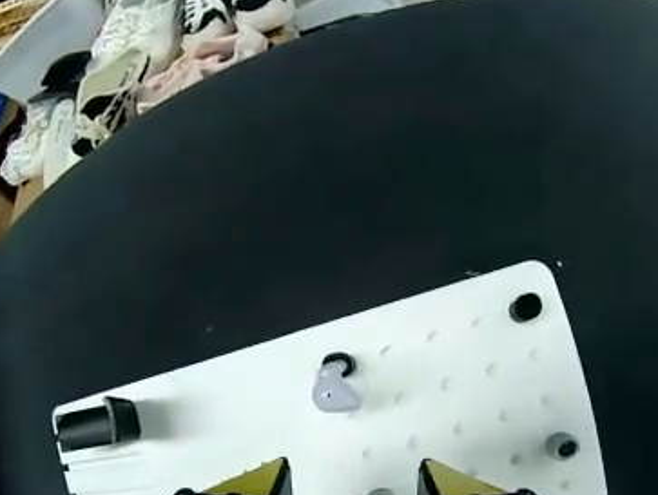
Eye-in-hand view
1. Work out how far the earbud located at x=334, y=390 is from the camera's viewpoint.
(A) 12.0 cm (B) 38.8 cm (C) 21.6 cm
(A)
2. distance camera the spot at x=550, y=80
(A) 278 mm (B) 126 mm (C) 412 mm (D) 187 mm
(D)
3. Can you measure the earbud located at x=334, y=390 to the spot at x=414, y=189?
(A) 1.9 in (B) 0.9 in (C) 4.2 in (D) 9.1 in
(C)
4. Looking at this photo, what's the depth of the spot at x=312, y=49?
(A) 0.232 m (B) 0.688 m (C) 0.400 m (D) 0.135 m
(A)
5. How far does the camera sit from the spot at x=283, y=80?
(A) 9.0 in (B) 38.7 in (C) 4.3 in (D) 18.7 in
(A)
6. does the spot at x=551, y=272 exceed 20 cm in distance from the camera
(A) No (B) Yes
(A)
